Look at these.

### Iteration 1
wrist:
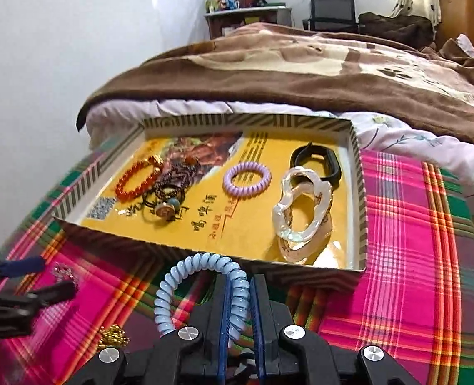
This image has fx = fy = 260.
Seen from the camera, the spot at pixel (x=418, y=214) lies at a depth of 222 millimetres.

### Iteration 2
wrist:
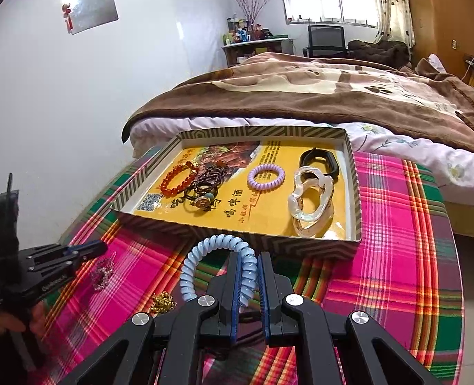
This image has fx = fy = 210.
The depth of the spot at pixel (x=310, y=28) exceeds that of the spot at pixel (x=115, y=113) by 558 millimetres.
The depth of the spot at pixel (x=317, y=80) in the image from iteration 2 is 837 millimetres.
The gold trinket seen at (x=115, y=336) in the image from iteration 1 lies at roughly 164 millimetres from the camera.
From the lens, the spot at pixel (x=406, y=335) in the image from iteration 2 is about 108 millimetres away.
